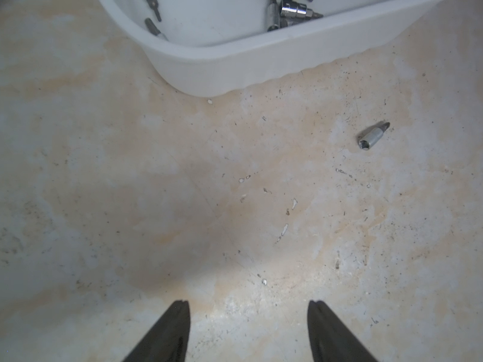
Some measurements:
if the hand moves 0.9 inches straight ahead, does it still fall short of the white storage box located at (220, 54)
(Y/N) Answer: Y
How far do I need to slide sideways to line up with the white storage box? Reply in plain English. Answer: Roughly 0.4 inches left.
